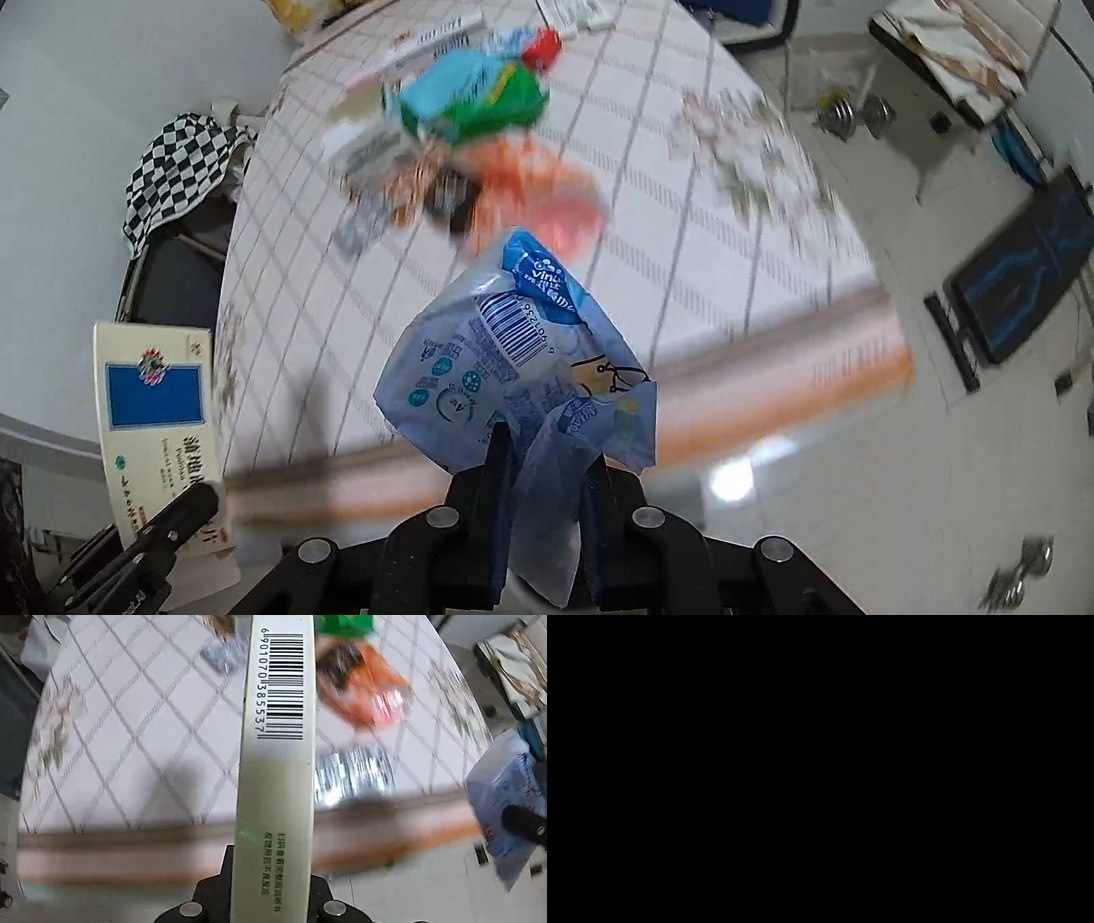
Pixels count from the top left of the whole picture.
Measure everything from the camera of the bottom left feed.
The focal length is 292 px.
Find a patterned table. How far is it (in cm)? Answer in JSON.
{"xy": [143, 701], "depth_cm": 34.5}
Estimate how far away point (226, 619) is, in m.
0.409
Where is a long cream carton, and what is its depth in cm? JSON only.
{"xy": [277, 758], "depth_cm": 7.2}
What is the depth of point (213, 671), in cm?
36.9
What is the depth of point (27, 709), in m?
0.824
